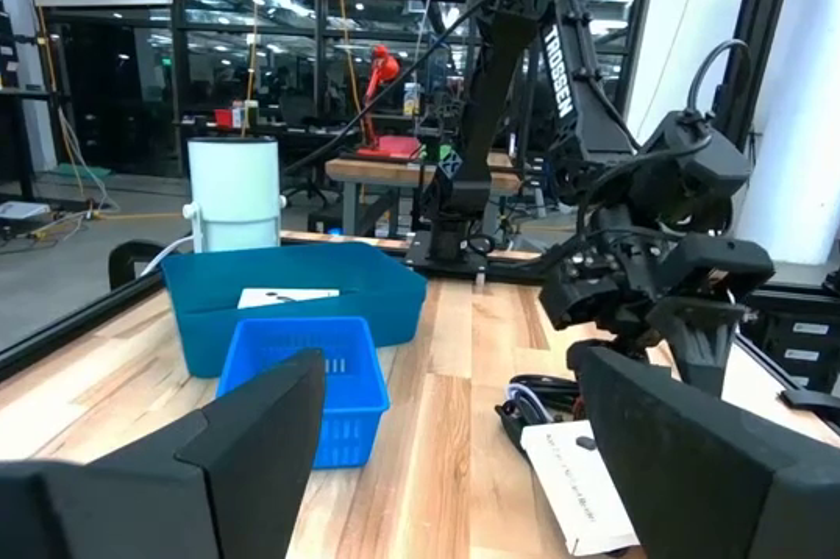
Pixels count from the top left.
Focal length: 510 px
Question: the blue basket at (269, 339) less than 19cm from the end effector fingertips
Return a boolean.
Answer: false

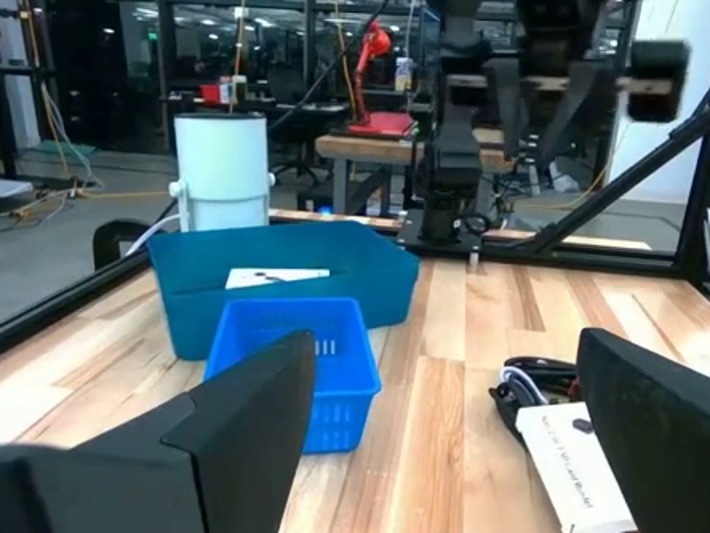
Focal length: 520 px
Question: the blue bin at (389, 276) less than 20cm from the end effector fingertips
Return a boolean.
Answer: false

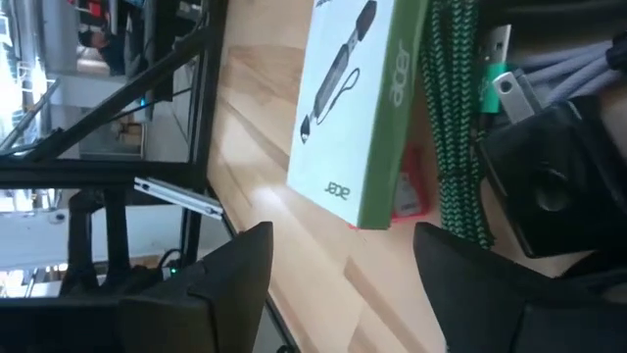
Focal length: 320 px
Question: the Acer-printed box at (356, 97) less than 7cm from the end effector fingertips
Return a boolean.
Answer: true

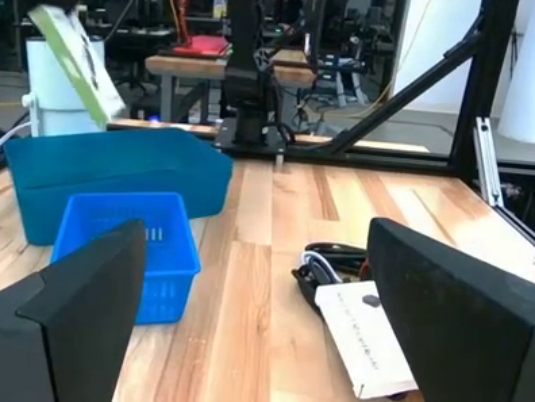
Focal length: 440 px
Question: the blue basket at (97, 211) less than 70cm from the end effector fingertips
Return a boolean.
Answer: true

